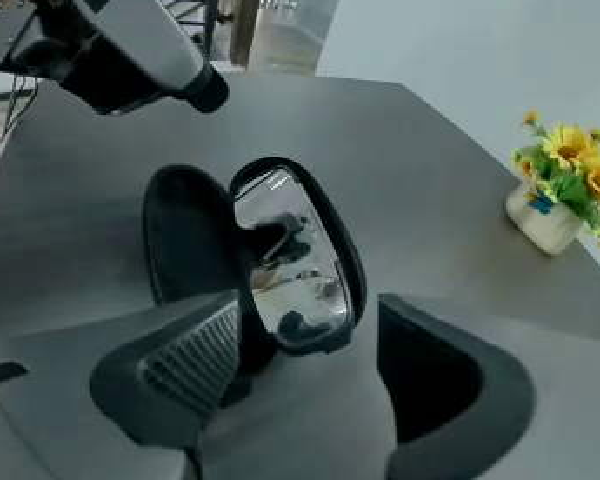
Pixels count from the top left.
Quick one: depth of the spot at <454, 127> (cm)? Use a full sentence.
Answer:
The spot at <454, 127> has a depth from the camera of 49.4 centimeters.
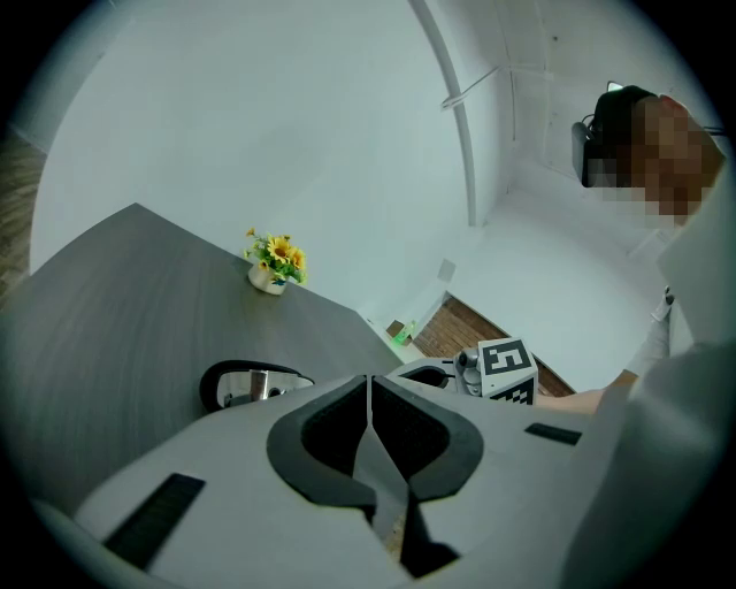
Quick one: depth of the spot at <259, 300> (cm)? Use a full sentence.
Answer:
The spot at <259, 300> has a depth from the camera of 42.9 centimeters.
